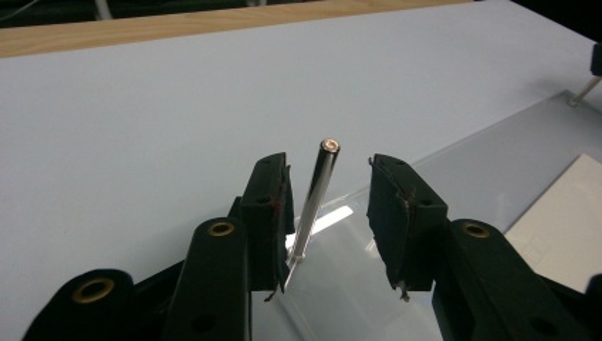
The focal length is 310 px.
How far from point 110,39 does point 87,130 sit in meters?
0.140

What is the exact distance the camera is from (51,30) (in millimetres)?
258

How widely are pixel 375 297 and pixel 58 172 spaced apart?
0.530 ft

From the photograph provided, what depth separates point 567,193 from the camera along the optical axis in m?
0.205

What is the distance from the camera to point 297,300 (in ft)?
0.424

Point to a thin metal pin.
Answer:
(314, 195)

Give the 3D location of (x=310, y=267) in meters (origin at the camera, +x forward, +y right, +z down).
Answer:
(0.140, 0.004, 0.044)

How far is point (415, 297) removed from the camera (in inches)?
5.43

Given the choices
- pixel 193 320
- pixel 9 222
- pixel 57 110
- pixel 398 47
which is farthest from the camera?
pixel 398 47

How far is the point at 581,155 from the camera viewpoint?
239 millimetres

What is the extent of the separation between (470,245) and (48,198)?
0.169m

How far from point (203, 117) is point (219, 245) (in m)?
0.143

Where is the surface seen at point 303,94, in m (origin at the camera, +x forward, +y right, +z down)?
(0.226, 0.001, -0.056)

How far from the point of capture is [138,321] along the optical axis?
0.191 feet

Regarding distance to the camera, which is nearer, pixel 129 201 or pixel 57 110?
pixel 129 201

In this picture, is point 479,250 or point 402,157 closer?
point 479,250

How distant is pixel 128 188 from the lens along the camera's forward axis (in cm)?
15.0

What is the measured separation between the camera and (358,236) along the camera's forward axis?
0.155 metres
